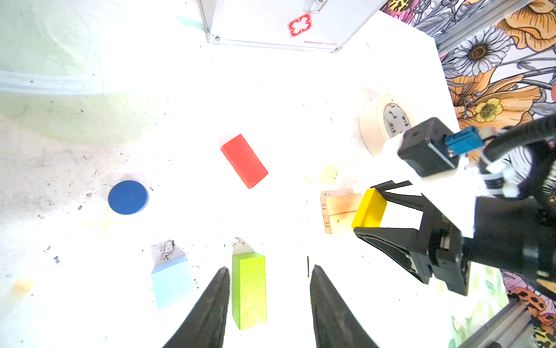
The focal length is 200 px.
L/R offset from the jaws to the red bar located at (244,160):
0.030 meters to the left
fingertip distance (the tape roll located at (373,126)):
0.329 meters
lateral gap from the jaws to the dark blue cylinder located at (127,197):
0.132 meters to the left
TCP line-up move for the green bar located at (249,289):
0.020 meters to the left, 0.105 meters down
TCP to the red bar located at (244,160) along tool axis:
0.158 meters
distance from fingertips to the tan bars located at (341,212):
0.222 meters
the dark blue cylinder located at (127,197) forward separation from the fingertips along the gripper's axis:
0.092 meters
